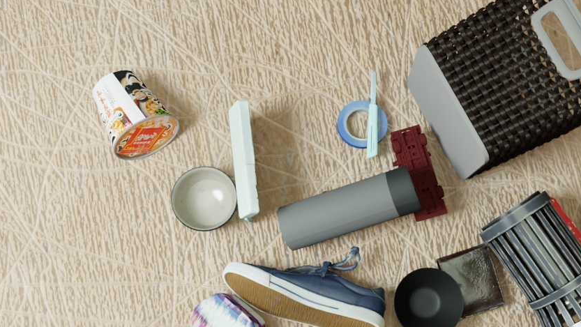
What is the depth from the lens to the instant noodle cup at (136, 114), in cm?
113.6
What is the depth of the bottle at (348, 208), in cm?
117.6
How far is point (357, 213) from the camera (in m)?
1.075
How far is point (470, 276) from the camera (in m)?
1.157
